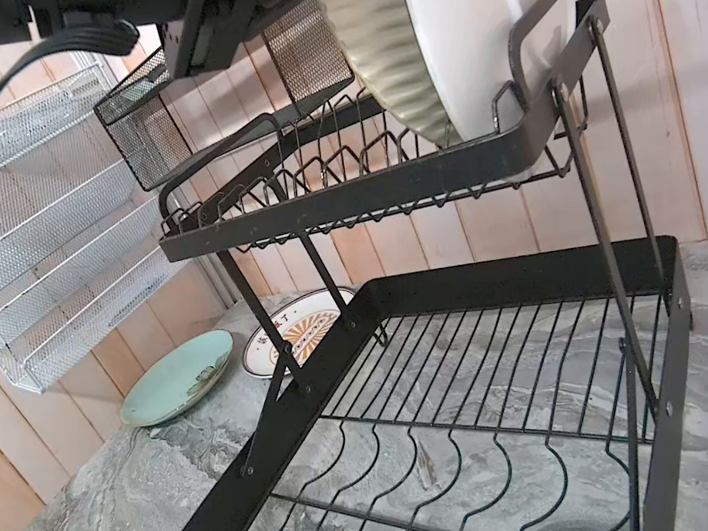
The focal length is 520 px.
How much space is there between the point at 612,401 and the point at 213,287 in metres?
0.719

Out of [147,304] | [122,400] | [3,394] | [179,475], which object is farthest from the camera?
[147,304]

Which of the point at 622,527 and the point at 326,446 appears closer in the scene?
the point at 622,527

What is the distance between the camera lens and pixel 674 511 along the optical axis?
308 millimetres

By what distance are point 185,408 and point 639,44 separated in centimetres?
60.5

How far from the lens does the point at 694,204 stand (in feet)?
1.805

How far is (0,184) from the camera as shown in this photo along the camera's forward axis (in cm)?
65.9

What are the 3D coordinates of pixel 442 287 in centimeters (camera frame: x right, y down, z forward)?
(8.3, 2.3, 55.2)

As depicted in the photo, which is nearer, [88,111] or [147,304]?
[88,111]

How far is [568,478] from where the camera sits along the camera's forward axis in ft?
1.230

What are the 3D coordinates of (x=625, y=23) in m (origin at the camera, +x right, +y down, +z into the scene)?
(0.225, -0.193, 0.507)

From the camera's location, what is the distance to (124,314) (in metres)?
0.702

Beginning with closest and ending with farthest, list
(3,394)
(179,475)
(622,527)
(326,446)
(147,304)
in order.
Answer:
1. (622,527)
2. (326,446)
3. (179,475)
4. (3,394)
5. (147,304)

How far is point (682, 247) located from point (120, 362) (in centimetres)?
75.2

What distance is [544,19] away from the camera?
0.883 feet

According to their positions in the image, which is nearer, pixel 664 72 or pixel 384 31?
pixel 384 31

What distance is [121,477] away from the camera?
23.81 inches

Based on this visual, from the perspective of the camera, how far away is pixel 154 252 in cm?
74.5

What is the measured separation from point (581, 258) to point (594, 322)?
61 mm

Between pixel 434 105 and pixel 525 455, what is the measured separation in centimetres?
26.7

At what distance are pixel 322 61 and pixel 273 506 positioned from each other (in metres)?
0.481

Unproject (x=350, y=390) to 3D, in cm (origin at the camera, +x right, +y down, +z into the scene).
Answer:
(-1.0, 12.4, 54.8)

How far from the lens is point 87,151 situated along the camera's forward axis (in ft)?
2.447
